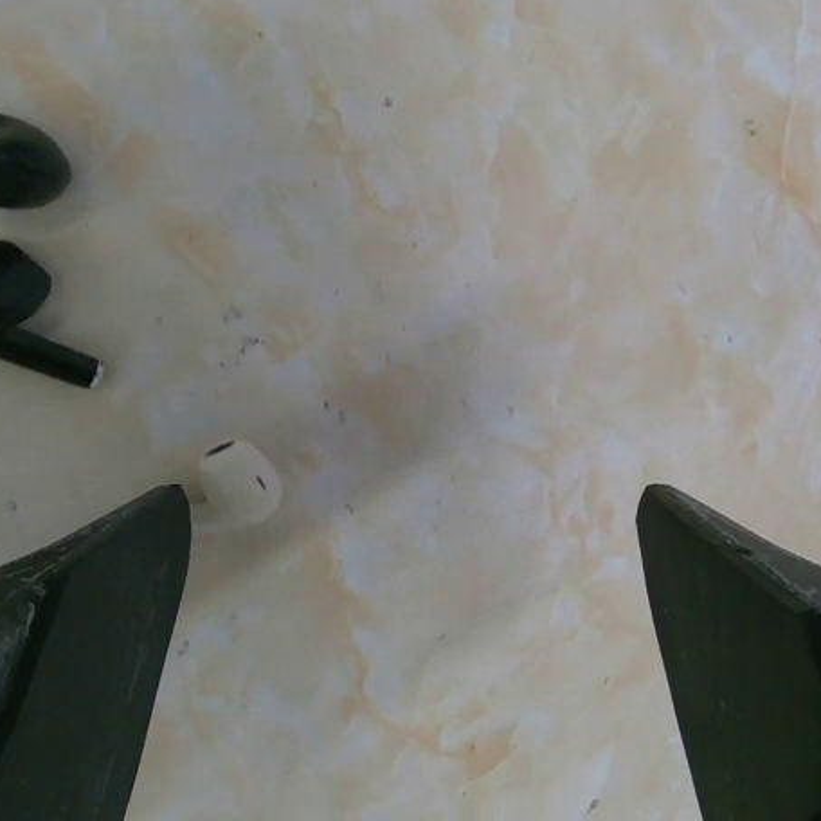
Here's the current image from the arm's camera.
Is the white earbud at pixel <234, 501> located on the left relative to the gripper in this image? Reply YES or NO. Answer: YES.
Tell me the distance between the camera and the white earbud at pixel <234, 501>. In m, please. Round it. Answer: 0.17 m.
